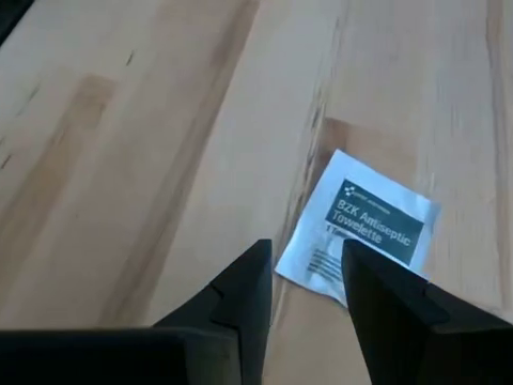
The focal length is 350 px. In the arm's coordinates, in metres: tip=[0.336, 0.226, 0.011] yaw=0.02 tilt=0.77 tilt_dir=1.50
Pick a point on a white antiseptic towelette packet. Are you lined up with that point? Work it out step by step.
White antiseptic towelette packet: pixel (364, 227)
Spot straight below the gripper: (301, 264)
Offset right in the picture ~ 0.024 m
Offset up in the picture ~ 0.015 m
Picture right, in the arm's axes = (cos(yaw), sin(yaw)) = (cos(0.02), sin(0.02)) = (1.000, 0.020)
Picture up, in the arm's axes = (-sin(yaw), cos(yaw)) = (-0.020, 1.000)
Move = offset right * picture right + offset up * picture up = 0.024 * (1.000, 0.020) + 0.015 * (-0.020, 1.000) = (0.024, 0.015) m
Target = tip + move = (0.336, 0.226) + (0.024, 0.015) = (0.360, 0.241) m
Distance to move = sqrt(0.024**2 + 0.015**2) = 0.028 m
Lined up (within 0.02 m)? 0.028 >= 0.02, so no
